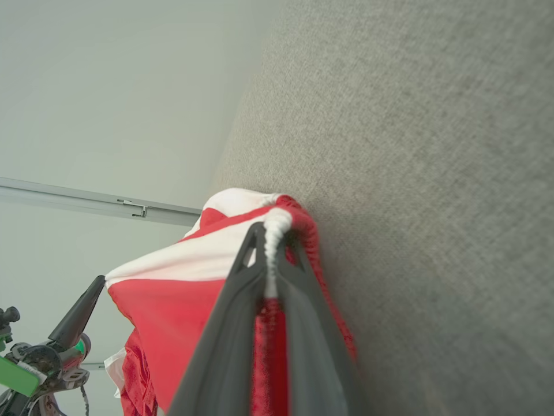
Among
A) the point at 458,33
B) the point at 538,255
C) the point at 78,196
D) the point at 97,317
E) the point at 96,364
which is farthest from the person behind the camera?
the point at 96,364

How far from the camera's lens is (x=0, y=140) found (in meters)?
0.546

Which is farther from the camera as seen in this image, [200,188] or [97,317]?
[97,317]

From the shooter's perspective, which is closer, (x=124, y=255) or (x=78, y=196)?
(x=78, y=196)

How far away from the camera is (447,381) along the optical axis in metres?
0.081

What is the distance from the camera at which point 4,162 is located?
1.888 ft

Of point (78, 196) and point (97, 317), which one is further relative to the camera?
point (97, 317)

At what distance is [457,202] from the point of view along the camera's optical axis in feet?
0.276

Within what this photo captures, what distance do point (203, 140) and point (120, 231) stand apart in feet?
1.194

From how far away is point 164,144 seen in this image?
0.647m

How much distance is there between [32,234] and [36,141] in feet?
0.937

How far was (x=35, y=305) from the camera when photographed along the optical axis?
0.870 meters

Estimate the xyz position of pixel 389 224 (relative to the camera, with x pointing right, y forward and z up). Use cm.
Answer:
(3.9, 10.3, -0.6)

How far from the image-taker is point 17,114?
52.4cm

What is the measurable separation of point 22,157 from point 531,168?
804mm

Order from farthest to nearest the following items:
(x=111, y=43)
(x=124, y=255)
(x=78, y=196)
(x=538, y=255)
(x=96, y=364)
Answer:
(x=96, y=364)
(x=124, y=255)
(x=78, y=196)
(x=111, y=43)
(x=538, y=255)

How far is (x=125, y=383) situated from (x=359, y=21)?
628mm

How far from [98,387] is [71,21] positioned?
4.418ft

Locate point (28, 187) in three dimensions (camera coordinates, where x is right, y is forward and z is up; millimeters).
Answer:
(-576, 621, 48)

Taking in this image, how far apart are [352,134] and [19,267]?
101.7 cm

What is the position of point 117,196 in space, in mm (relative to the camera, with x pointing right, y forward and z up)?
(-406, 706, 29)

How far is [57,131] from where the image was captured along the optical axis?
56.5 cm

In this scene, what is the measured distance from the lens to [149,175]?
0.690 metres
